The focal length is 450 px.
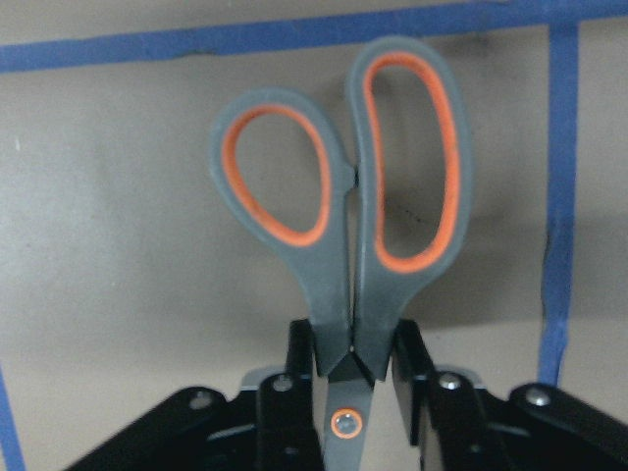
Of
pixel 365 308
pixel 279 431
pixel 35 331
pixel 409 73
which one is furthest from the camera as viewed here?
pixel 35 331

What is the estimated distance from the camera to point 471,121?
6.60 inches

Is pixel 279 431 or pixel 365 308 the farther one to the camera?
pixel 365 308

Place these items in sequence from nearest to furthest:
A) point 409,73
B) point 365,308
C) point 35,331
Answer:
1. point 365,308
2. point 409,73
3. point 35,331

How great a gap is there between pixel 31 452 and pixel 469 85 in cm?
24.4

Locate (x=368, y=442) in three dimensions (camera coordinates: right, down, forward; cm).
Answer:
(2.1, 8.7, 19.1)

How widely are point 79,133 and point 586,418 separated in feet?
0.63

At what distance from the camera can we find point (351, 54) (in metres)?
0.17

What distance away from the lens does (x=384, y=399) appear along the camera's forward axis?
0.614ft

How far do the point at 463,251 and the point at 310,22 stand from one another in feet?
0.34

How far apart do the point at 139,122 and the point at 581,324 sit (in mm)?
190

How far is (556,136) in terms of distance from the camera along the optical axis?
167mm

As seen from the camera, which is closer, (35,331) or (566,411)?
(566,411)

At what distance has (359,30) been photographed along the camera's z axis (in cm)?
16.6

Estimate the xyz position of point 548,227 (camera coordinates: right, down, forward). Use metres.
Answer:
(0.087, -0.003, 0.172)

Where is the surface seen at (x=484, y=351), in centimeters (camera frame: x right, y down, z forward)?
(6.6, 4.7, 18.1)

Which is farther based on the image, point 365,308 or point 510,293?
point 510,293

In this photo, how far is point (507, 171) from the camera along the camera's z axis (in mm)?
170

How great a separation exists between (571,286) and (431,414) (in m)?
0.11

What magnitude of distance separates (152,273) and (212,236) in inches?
1.18

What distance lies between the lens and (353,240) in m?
0.17

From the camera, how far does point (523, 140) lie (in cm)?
16.8

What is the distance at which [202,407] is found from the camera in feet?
0.33
